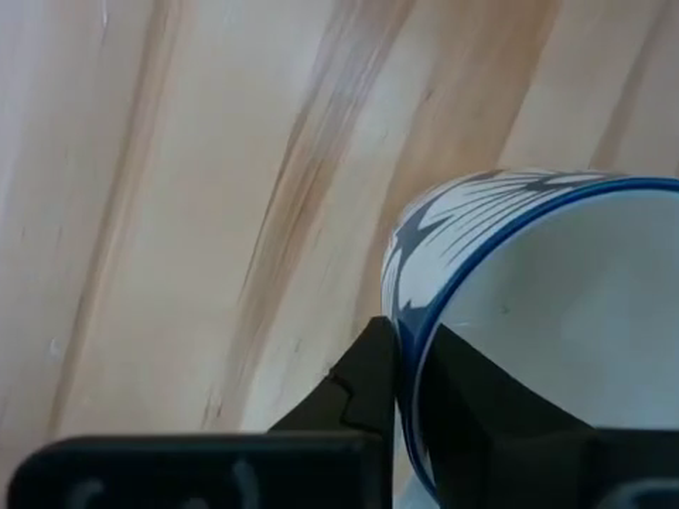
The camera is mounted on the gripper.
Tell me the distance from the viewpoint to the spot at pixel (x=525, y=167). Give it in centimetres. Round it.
~21 centimetres.
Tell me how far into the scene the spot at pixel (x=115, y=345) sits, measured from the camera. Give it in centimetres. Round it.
~19 centimetres.
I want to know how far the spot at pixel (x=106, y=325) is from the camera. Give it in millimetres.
~185 millimetres.
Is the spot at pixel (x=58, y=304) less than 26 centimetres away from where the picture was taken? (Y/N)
Y.
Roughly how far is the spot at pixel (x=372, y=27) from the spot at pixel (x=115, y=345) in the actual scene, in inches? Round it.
~6 inches.
